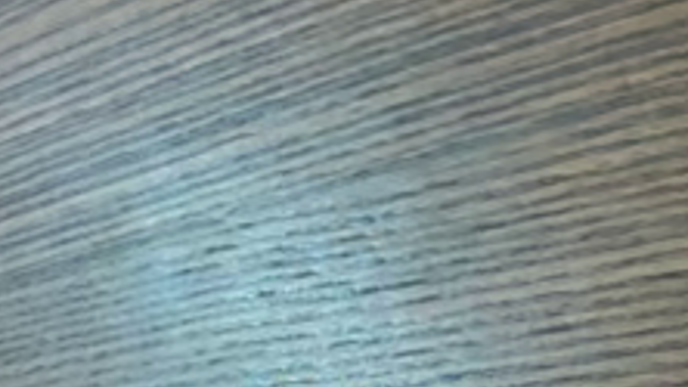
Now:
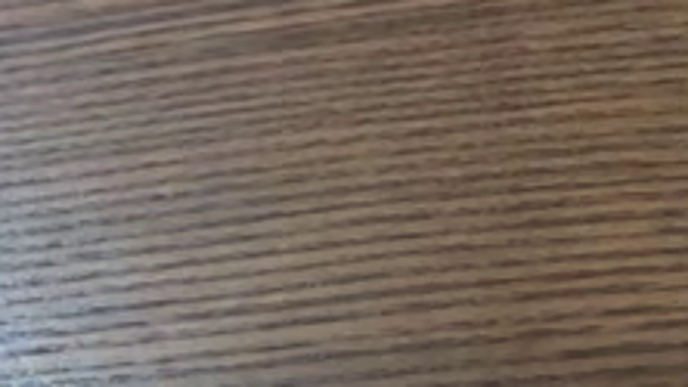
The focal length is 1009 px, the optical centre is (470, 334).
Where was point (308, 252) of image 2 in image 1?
out of view
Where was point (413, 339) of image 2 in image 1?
out of view
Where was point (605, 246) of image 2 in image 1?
out of view
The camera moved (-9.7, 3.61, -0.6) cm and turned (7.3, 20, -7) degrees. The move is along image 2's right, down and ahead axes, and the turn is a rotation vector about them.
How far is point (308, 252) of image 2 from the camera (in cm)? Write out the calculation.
Same point in image 1: out of view, so can't triangulate
Estimated depth ≈ 12.5 cm
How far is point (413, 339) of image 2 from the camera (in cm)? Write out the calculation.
Same point in image 1: out of view, so can't triangulate
Estimated depth ≈ 12.3 cm
